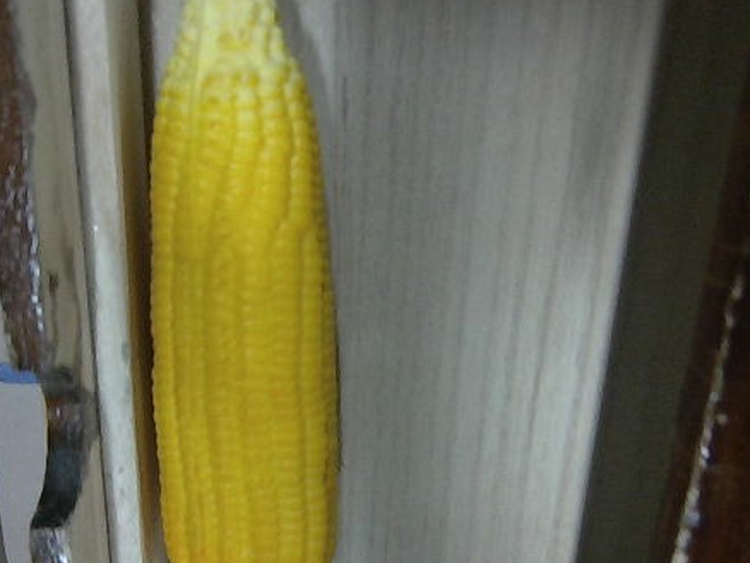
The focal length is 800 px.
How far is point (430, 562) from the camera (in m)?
0.224
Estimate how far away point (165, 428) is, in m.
0.160
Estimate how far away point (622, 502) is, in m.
0.207
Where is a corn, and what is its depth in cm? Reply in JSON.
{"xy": [240, 259], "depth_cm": 14.9}
